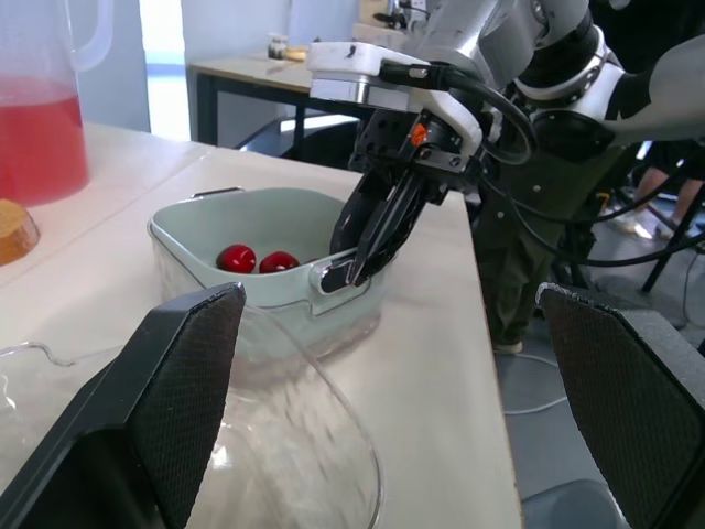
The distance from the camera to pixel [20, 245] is 14.7 in.
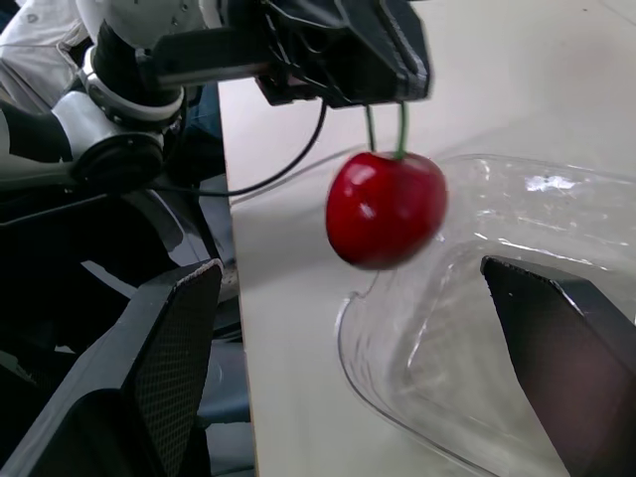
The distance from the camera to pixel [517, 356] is 3.3 in.
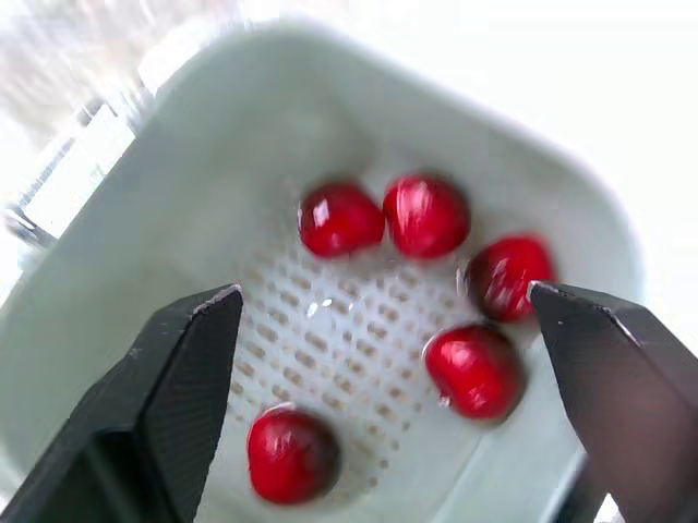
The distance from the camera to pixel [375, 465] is 6.6 in.
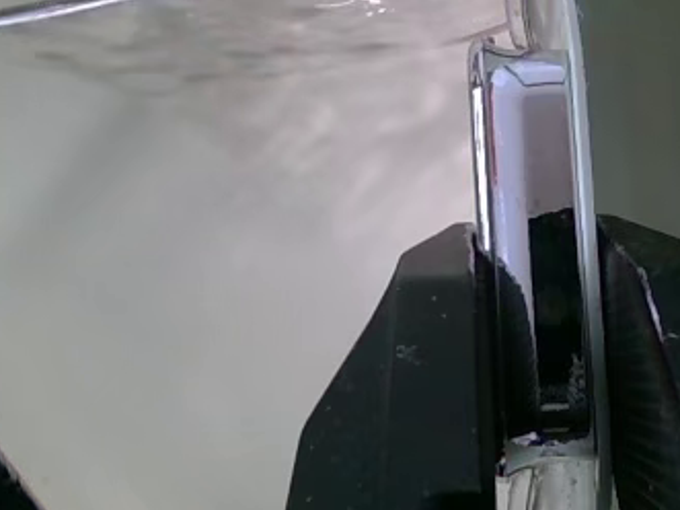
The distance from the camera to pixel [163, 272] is 8.6 in.
